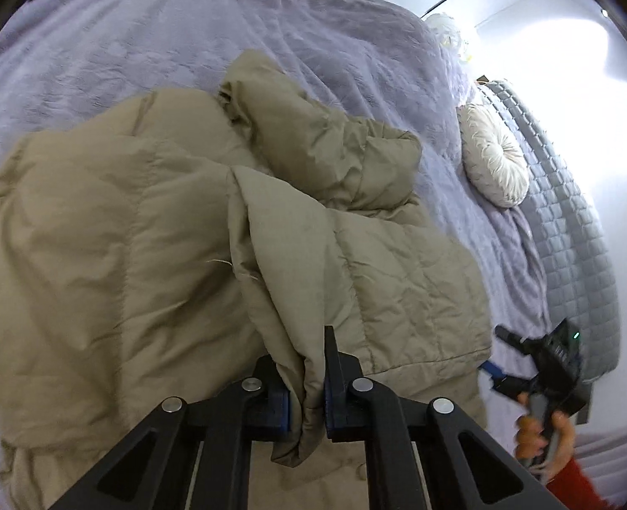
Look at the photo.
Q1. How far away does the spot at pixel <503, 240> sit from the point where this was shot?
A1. About 65.6cm.

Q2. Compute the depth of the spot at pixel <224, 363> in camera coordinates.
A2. About 11.9cm.

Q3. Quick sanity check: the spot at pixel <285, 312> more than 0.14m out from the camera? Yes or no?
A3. No.

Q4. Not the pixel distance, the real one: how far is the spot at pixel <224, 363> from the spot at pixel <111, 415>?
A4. About 7.0cm.

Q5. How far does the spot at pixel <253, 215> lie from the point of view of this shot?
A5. About 9.3cm.

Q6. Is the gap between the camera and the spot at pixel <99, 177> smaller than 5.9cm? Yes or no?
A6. No.

